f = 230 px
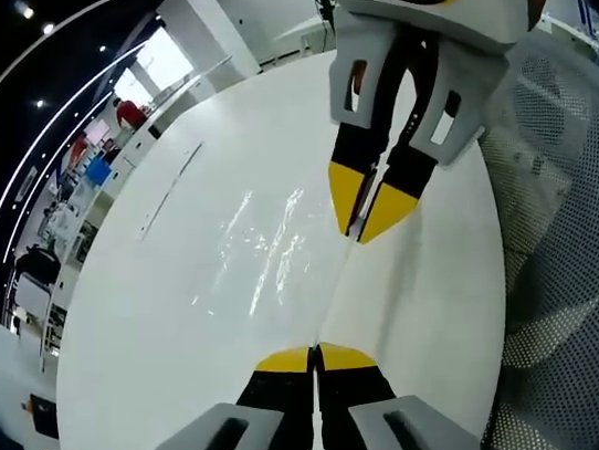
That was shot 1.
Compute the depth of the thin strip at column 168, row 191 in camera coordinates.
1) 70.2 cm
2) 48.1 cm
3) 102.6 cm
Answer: 2)
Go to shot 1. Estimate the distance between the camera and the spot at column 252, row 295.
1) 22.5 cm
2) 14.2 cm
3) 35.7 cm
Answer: 1)
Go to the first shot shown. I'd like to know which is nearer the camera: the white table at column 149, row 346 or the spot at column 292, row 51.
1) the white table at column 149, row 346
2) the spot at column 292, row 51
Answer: 1)
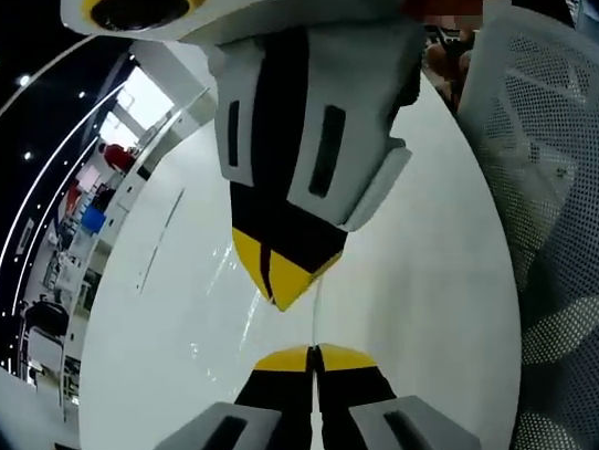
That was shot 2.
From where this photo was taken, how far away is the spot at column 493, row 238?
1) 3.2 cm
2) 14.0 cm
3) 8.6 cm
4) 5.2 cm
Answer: 2)
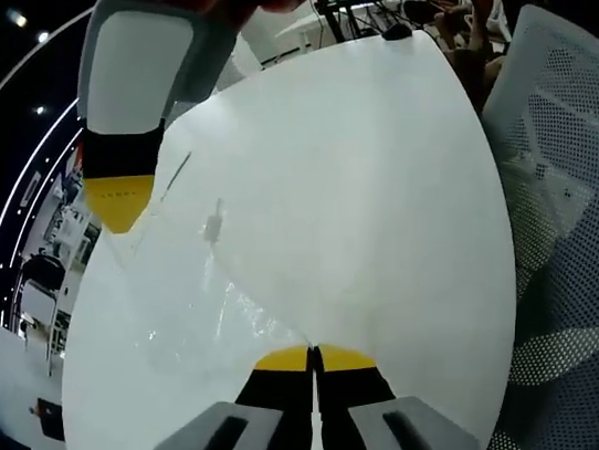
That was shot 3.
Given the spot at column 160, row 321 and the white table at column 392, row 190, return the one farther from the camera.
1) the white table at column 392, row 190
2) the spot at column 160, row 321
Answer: 2)
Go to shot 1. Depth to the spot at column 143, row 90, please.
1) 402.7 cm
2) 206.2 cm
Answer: 1)
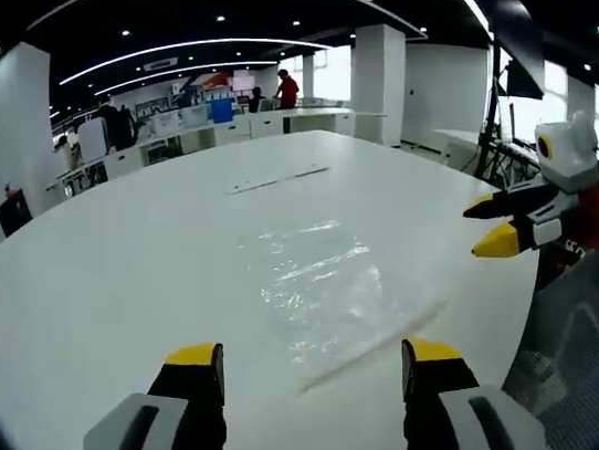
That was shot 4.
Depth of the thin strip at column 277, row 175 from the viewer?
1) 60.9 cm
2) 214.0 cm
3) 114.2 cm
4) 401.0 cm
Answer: 1)
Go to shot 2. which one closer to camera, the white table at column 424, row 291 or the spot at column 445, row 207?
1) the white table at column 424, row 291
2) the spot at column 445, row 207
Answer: 1)
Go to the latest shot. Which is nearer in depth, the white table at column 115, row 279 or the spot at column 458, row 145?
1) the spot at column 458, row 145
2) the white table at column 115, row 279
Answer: 2)
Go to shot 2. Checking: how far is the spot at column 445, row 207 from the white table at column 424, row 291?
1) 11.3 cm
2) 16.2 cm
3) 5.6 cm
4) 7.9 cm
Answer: 4)
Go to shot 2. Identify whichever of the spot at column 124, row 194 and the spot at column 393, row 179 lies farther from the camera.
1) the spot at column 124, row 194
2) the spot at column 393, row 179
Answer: 1)
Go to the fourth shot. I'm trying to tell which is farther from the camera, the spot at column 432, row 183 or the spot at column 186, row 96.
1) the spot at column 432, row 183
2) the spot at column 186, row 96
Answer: 2)
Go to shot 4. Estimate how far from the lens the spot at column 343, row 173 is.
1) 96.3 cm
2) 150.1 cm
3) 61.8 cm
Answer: 3)
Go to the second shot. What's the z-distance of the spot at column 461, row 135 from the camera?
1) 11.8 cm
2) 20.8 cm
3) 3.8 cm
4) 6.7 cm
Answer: 2)
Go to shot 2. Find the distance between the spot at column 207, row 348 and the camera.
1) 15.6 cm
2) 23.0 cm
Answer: 2)
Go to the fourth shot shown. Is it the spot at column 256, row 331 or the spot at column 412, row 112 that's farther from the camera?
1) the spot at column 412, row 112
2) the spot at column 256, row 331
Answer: 1)
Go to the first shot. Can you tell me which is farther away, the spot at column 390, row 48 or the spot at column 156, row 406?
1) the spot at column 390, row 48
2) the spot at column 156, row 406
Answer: 2)
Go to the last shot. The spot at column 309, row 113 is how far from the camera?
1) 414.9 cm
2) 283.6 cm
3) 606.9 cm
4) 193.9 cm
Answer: 2)
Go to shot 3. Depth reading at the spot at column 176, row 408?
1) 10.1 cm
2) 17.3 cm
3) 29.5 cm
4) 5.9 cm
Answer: 2)
